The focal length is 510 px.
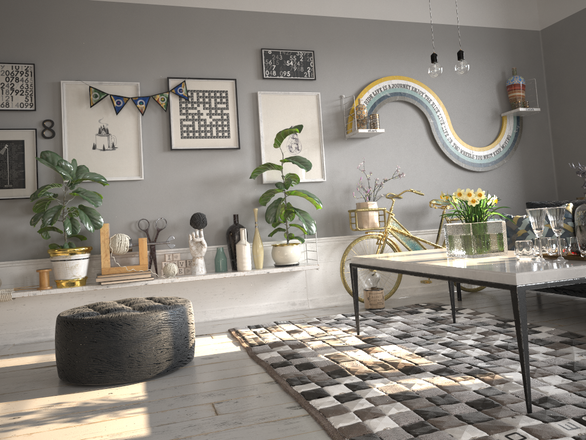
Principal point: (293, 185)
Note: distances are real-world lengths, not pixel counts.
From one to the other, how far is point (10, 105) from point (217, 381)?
269cm

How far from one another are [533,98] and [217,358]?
4.29 m

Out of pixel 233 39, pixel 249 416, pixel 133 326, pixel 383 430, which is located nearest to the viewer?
pixel 383 430

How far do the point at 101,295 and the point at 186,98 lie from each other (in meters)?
1.70

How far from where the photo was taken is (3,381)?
269 cm

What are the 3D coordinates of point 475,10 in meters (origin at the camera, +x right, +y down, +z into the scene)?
(1.87, -1.80, 5.20)

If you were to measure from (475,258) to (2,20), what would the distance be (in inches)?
148

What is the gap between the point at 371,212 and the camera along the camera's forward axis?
4.35 meters

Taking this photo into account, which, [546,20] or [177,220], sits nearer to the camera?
[177,220]

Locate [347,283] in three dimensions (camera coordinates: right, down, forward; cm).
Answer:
(46, 83, 429)

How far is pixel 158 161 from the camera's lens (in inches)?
162

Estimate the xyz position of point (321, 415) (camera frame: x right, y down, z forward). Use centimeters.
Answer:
(11, 86, 191)

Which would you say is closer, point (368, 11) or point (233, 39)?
point (233, 39)

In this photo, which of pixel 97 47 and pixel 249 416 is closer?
pixel 249 416

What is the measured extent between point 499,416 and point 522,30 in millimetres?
4679

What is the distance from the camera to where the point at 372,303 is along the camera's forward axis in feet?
13.3

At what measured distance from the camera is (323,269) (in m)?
4.45

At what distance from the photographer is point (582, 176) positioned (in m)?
2.17

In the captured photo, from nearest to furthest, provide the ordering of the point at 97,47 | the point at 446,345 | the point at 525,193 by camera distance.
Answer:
the point at 446,345 < the point at 97,47 < the point at 525,193

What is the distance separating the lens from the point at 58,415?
6.94 ft

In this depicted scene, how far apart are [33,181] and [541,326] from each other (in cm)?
364

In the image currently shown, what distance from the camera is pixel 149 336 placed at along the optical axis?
253cm

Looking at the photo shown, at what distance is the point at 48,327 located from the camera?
3.76 m
